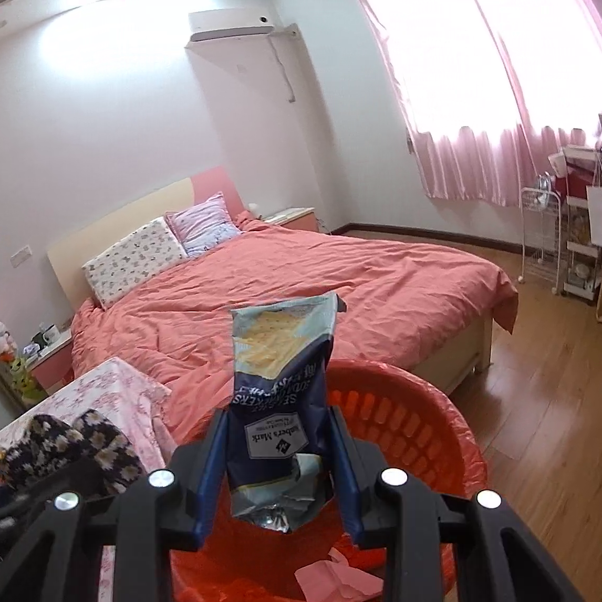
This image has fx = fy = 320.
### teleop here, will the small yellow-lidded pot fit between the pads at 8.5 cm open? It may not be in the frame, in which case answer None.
None

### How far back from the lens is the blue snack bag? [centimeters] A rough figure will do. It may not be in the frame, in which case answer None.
12

